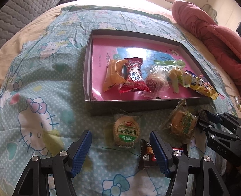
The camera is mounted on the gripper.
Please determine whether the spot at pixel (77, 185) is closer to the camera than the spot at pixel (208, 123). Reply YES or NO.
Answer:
YES.
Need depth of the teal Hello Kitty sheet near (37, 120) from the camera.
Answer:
11 cm.
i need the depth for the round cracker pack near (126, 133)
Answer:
12 cm.
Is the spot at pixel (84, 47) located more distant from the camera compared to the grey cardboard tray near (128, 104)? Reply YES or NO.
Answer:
YES.
